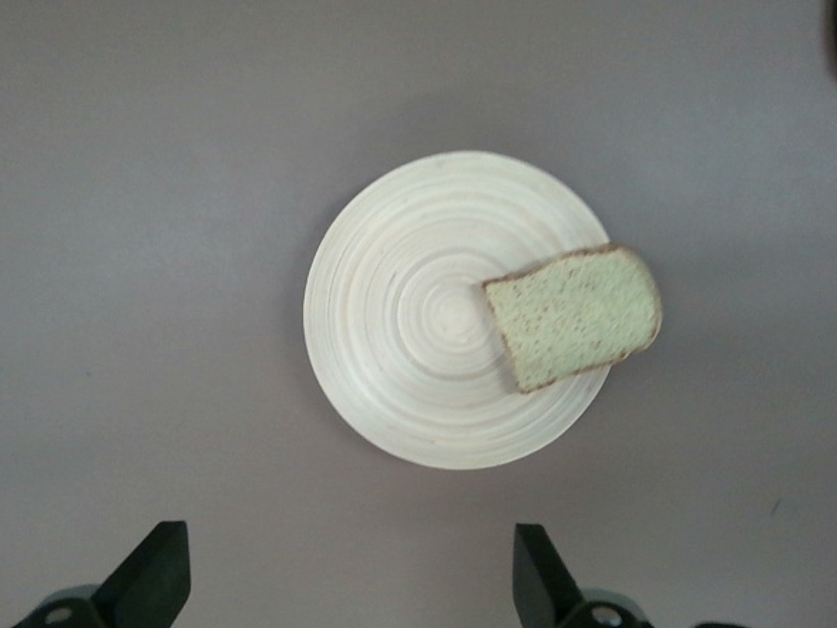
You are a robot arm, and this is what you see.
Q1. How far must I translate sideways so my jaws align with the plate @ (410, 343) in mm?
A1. 34 mm to the right

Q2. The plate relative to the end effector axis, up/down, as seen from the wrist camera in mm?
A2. 32 mm up

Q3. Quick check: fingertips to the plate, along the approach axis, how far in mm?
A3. 398 mm

